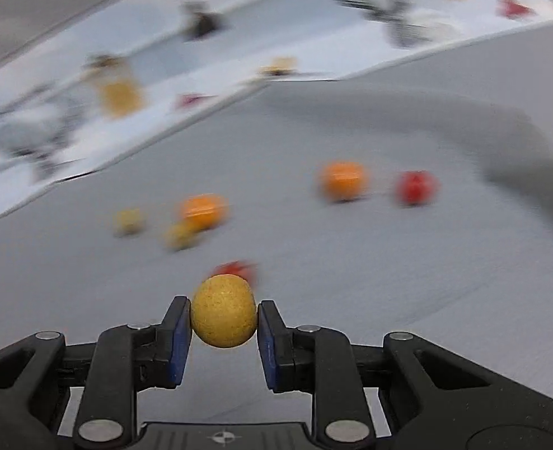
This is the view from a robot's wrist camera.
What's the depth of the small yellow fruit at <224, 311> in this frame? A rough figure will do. 130 millimetres
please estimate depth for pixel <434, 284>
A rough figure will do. 311 millimetres
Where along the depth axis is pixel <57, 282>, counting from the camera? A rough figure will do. 412 millimetres
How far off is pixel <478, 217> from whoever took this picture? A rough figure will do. 343 millimetres
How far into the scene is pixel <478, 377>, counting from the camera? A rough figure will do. 75 millimetres
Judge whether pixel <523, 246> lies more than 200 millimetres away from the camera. yes
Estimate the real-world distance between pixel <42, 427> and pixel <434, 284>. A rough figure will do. 305 millimetres
